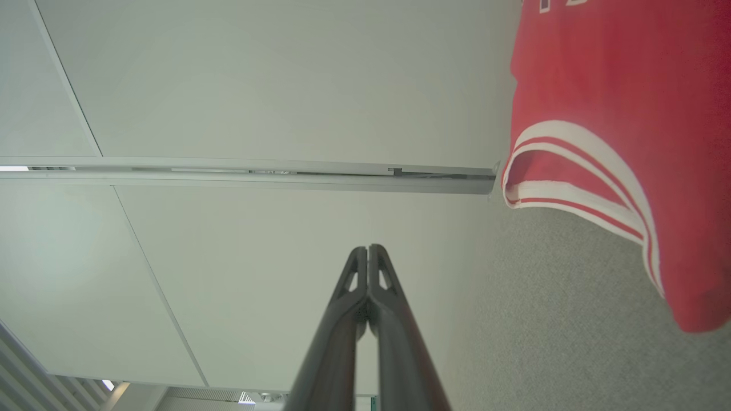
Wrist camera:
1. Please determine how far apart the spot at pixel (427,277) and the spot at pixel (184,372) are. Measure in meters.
1.174 m.
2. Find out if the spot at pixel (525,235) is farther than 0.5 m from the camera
No.
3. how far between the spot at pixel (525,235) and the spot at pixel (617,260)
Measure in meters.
0.116 m.
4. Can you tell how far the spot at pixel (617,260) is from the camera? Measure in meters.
0.175 m.
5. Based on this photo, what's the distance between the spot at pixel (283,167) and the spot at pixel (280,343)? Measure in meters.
0.706 m.
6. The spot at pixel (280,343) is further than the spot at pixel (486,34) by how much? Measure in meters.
0.521 m.
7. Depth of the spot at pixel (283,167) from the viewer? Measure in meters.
0.735 m.
